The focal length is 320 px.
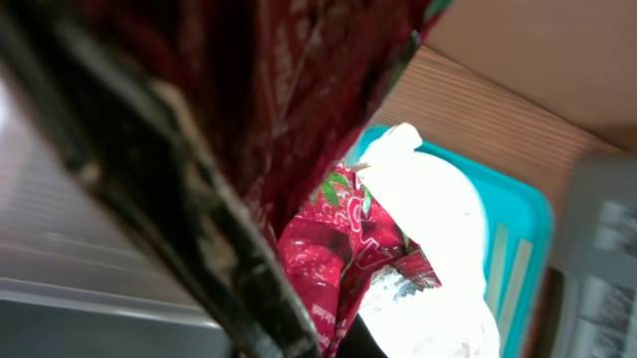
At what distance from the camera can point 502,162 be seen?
0.417 m

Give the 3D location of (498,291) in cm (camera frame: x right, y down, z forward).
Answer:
(22.9, 14.3, 41.1)

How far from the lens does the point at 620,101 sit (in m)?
0.374

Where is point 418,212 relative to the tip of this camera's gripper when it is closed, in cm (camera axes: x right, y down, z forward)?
(11.4, 0.3, 27.4)

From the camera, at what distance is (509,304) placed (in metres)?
0.415

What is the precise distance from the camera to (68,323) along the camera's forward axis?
277 millimetres

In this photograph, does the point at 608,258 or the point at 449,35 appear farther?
the point at 608,258

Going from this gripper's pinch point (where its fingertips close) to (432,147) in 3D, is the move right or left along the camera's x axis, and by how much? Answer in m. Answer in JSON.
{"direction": "right", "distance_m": 0.130}

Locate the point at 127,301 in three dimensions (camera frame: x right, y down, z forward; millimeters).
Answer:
(-174, 110, 290)

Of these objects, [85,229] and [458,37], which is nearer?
[85,229]

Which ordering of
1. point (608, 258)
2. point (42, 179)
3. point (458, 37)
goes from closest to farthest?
point (42, 179) < point (458, 37) < point (608, 258)

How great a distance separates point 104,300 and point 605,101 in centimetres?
57.8

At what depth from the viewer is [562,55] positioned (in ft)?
1.073

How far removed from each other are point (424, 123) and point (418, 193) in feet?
0.275

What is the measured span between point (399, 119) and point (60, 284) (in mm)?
366

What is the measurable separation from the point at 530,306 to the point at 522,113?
25.8 cm

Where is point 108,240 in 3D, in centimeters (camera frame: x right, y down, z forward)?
(-18.7, 5.3, 28.4)

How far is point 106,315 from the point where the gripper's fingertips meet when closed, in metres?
0.282

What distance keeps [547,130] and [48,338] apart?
0.606 m

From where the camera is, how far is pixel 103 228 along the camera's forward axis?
11.13 inches

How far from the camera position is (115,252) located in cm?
28.5

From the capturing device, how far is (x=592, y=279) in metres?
0.391

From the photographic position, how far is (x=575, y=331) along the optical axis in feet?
1.286

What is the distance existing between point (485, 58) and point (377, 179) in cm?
19.2

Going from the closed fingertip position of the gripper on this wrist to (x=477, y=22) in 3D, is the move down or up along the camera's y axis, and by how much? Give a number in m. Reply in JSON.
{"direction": "up", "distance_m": 0.191}

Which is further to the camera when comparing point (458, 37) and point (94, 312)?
point (458, 37)

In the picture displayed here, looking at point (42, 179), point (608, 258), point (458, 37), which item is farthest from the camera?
point (608, 258)
